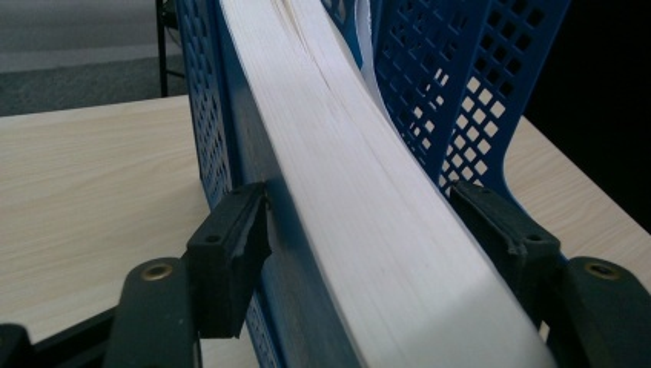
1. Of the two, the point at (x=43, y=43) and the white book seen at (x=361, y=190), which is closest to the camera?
The white book seen at (x=361, y=190).
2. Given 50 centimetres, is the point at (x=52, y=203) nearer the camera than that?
Yes.
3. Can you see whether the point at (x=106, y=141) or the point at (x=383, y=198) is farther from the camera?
The point at (x=106, y=141).
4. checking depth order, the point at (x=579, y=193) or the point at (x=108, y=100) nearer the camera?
The point at (x=579, y=193).
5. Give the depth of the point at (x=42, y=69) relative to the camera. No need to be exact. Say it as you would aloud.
One hundred thirty-three centimetres.
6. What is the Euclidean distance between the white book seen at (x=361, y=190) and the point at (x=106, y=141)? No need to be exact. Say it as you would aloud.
Thirty-seven centimetres.
